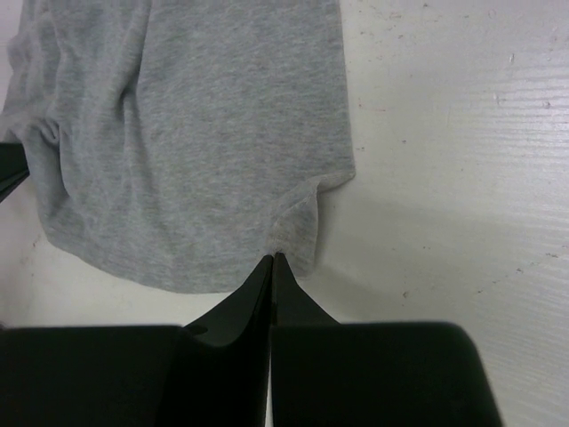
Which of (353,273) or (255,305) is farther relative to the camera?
(353,273)

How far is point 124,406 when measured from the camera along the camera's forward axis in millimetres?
30

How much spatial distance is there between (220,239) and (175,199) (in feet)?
0.15

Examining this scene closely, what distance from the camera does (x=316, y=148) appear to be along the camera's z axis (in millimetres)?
177

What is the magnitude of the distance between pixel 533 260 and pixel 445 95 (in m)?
0.07

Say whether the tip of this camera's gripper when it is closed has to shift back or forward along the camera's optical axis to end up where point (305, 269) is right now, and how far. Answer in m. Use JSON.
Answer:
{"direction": "forward", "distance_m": 0.031}

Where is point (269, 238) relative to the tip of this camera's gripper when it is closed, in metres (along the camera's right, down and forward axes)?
(-0.004, -0.007, 0.037)

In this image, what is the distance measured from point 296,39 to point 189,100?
7.9cm

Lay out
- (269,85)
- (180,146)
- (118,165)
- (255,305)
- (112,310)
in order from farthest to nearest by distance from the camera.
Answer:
1. (112,310)
2. (118,165)
3. (180,146)
4. (269,85)
5. (255,305)

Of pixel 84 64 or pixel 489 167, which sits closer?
pixel 489 167

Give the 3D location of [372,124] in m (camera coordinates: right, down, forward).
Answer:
(0.040, -0.043, 0.162)

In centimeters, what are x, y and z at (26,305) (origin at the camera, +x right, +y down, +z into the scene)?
(-28.8, 9.9, 38.3)

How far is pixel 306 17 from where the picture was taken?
17.7 cm

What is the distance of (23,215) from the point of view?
37.7 centimetres

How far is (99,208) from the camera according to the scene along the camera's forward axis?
28.1 cm

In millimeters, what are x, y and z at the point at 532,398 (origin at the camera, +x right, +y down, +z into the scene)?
(95, 70, 133)

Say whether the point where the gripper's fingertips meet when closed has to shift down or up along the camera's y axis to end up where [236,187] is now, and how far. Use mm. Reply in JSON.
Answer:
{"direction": "up", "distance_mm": 36}

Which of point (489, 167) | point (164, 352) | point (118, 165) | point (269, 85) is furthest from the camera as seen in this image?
point (118, 165)

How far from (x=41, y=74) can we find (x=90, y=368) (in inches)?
15.04

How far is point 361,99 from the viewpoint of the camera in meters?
0.16

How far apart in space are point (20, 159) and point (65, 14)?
0.13m

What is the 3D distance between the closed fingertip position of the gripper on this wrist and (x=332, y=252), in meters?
0.04

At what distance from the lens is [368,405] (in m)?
0.03

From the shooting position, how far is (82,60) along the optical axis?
284 millimetres

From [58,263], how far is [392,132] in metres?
0.34

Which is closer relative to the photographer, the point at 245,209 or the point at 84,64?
the point at 245,209

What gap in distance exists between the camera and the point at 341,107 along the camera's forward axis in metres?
0.17
